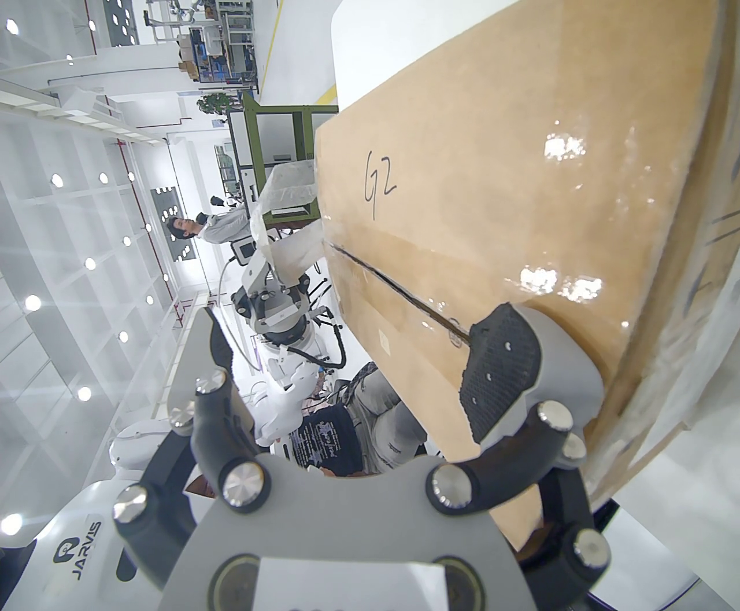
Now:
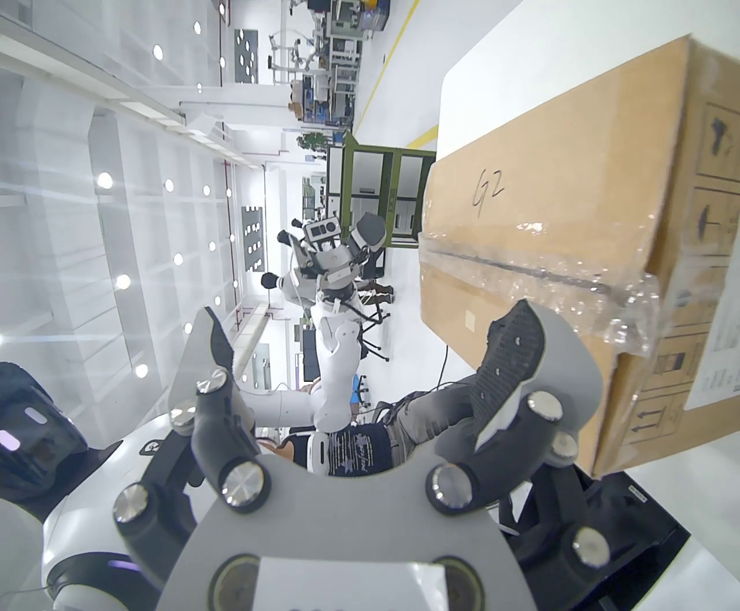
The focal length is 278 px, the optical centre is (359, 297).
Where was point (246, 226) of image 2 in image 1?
[162, 211]
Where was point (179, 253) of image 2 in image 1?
[90, 257]
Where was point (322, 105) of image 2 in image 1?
[218, 61]
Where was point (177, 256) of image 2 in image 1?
[88, 260]
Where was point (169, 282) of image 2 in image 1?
[87, 291]
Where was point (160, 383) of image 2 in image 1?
[109, 401]
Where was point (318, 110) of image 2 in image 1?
[215, 67]
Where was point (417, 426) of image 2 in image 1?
[375, 399]
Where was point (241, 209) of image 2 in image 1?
[151, 192]
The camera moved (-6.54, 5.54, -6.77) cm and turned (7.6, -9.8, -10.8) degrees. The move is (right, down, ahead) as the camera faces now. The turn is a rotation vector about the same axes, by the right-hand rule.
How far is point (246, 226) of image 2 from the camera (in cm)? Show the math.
Same point in image 1: (162, 211)
Lens distortion: small
Corrected for the turn = (162, 211) rotated by (-7.6, 9.8, 10.8) degrees = (245, 229)
Parallax in y = 229 − 226 = 3 px, too small to triangulate
Depth by eye ≈ 693.4 cm
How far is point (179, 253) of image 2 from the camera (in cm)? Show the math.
Same point in image 1: (90, 257)
Lens distortion: too large to triangulate
Depth by eye ≈ 559.8 cm
